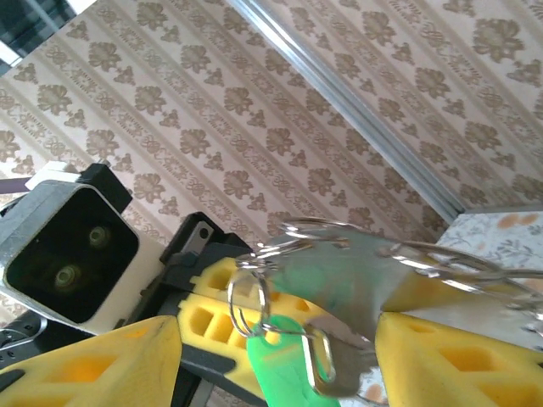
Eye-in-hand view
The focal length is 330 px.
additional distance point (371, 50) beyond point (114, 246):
19.5 in
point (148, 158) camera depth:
28.7 in
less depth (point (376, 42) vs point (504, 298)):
point (504, 298)
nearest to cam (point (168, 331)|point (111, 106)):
point (168, 331)
